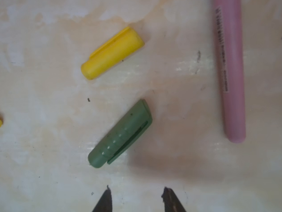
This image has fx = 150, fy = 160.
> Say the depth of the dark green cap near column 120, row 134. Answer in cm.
10.1
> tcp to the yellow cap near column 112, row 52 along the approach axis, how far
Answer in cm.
3.3
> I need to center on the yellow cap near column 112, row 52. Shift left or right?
left
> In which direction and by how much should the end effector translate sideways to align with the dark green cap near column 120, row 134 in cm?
1.0 to the left
